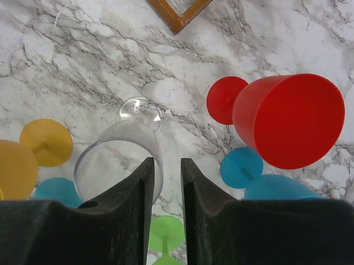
nearer item, the spot at pixel (338, 184) vs the spot at pixel (74, 7)	the spot at pixel (74, 7)
nearer item, the spot at pixel (51, 88) vs the spot at pixel (173, 249)	the spot at pixel (51, 88)
nearer item, the spot at pixel (248, 155) vs the spot at pixel (227, 16)	the spot at pixel (227, 16)
est. distance the spot at pixel (51, 88) to the spot at pixel (74, 7)	0.113 meters
Euclidean distance the spot at pixel (173, 249) to the spot at pixel (248, 155)	0.215 meters
the spot at pixel (75, 153) depth value	0.338 meters
